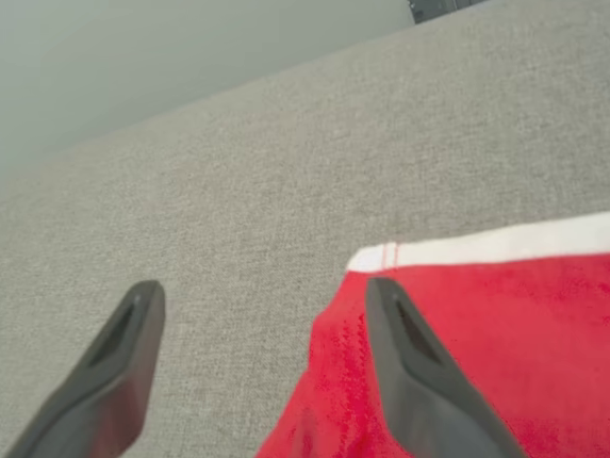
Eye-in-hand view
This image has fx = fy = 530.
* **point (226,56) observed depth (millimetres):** 688
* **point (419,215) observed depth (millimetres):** 216
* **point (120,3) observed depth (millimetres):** 636
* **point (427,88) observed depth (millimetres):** 269
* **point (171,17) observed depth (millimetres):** 648
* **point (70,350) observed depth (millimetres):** 255
